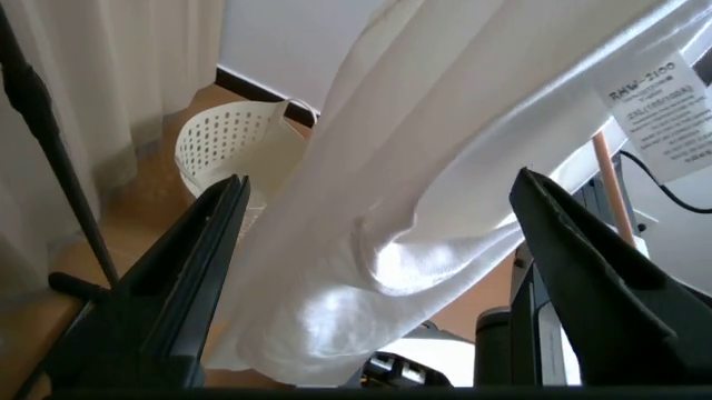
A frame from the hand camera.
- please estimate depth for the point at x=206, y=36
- ~1.30m.
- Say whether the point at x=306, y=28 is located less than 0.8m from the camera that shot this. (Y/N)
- N.
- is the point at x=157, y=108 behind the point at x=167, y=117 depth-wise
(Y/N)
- N.
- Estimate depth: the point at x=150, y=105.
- ~1.15m.
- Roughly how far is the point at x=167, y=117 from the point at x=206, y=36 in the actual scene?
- ~0.34m.
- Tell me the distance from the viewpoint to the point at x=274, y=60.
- ~1.45m.
